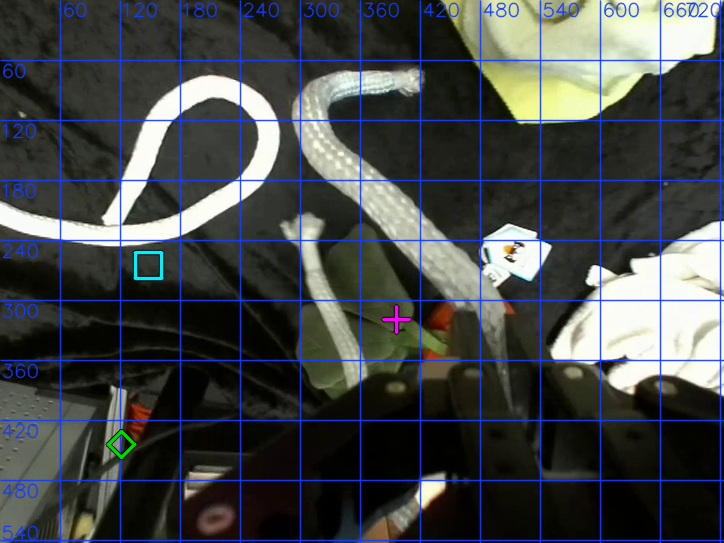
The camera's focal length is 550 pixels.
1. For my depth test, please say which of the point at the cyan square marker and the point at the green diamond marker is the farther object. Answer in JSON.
{"answer": "point at the green diamond marker"}
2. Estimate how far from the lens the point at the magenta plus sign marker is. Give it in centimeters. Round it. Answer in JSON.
{"answer_cm": 39}
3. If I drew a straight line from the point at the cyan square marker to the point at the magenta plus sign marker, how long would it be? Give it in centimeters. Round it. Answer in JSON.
{"answer_cm": 18}
